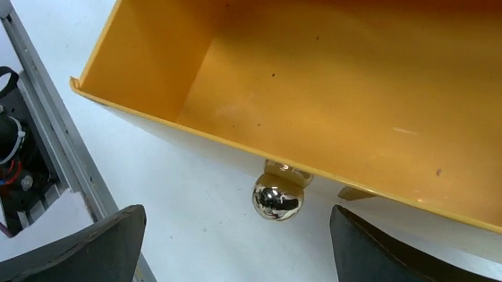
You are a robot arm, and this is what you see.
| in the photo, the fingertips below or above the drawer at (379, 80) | below |
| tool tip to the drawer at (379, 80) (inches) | 4.1 |
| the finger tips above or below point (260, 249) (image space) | above |
